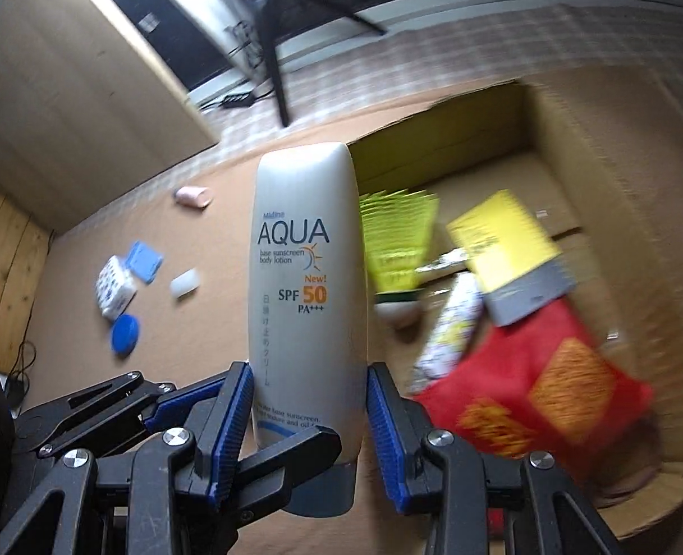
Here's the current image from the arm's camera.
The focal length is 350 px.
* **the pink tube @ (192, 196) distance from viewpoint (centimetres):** 36
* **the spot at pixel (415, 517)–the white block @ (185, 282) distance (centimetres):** 30
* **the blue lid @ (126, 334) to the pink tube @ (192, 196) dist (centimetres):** 18
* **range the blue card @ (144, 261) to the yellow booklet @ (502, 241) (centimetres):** 40
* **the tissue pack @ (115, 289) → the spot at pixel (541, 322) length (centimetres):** 43
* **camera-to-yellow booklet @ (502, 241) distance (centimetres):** 20
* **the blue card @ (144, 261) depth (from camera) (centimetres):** 39
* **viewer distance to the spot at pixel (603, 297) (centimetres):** 17
